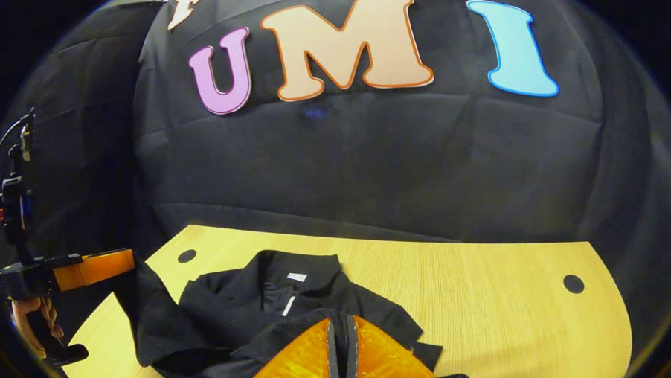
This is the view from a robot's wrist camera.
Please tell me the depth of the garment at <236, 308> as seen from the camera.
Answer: 320 millimeters
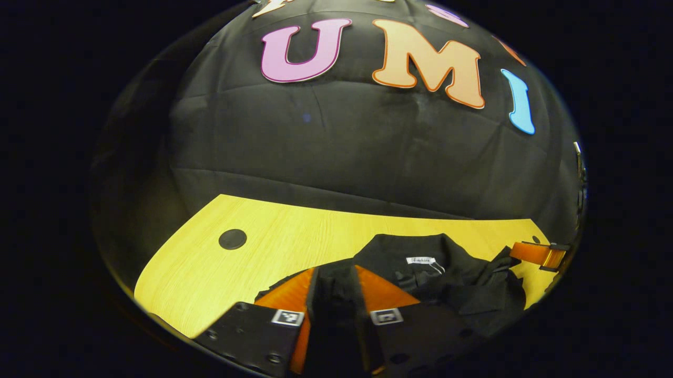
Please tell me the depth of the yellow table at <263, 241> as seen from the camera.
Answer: 227 millimeters
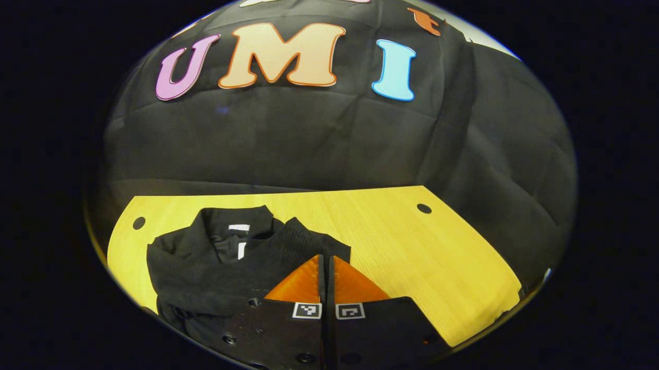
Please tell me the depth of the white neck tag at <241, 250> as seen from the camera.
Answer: 243 millimeters
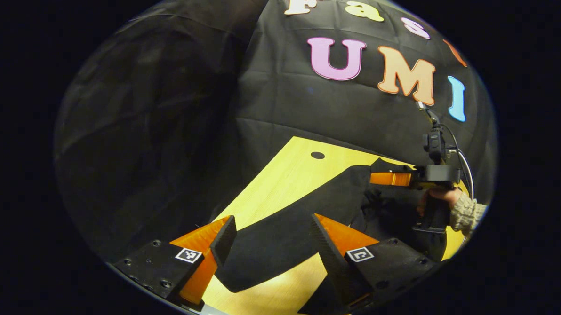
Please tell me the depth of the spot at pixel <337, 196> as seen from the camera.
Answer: 324 millimeters
